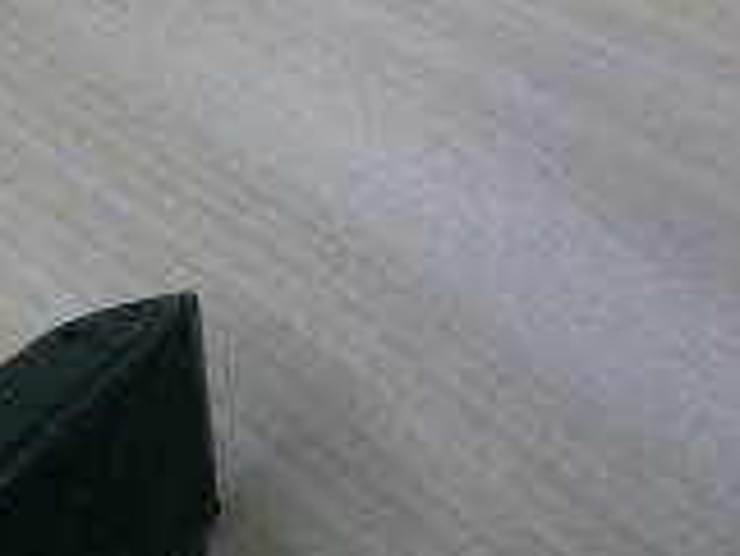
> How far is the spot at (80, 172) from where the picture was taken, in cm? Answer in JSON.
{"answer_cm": 12.7}
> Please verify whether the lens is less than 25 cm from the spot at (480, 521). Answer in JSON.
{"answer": true}
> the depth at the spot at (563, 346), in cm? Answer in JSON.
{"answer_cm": 10.6}
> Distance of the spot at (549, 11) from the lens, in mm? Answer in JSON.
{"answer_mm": 125}
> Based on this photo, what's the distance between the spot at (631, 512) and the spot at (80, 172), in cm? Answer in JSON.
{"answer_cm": 7.5}
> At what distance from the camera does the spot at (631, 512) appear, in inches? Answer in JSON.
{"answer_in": 3.8}
